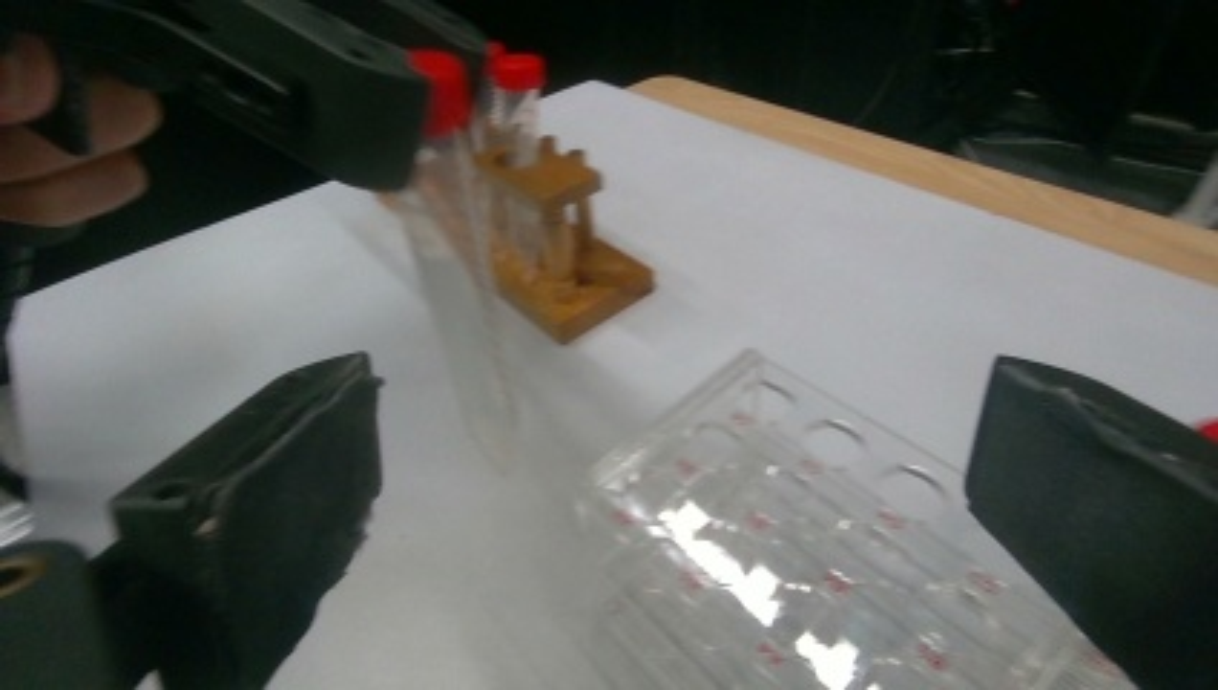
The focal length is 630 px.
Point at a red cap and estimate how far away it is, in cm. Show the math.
Location: (440, 67)
Opposite edges: (433, 51), (453, 132)
Apparent size = √((453 - 433)² + (132 - 51)²) = 83 px
Real size ≈ 1.5 cm
Distance = focal length × real size / apparent size = 630 × 1.5 / 83 = 11.4 cm
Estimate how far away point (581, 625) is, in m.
0.217
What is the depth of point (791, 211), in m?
0.405
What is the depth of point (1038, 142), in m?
1.716
